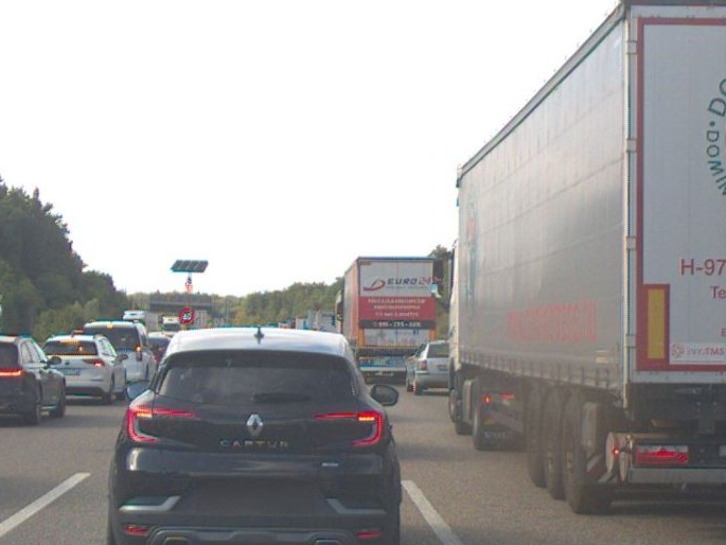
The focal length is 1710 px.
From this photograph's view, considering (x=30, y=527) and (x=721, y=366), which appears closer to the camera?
(x=721, y=366)

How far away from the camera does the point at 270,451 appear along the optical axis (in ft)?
32.0

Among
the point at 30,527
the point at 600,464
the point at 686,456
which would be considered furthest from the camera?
the point at 600,464

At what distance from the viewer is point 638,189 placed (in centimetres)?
1258

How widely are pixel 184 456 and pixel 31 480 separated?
853cm

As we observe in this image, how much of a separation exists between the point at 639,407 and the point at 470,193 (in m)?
12.8

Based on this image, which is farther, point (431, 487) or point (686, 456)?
point (431, 487)

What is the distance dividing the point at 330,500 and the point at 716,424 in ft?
19.1

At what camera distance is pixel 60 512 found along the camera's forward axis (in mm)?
14823

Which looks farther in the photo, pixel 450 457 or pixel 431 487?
pixel 450 457

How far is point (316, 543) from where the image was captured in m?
9.79

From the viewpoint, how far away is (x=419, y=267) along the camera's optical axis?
55001 mm

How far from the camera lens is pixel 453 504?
15.8 m

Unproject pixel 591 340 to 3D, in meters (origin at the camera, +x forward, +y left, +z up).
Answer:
(12.64, -1.69, -0.48)

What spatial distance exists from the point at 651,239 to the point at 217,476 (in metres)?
4.25

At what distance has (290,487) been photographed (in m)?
9.85

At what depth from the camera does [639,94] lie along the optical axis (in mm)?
12593

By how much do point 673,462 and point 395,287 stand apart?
4217 cm

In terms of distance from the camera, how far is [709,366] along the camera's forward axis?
41.2 ft

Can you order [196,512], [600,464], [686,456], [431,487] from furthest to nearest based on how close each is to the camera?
[431,487] → [600,464] → [686,456] → [196,512]

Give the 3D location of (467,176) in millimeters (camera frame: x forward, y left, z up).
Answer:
(25695, -1572, 1369)

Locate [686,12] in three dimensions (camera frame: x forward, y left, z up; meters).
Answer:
(12.59, -2.36, 1.81)

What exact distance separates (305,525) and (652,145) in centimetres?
438
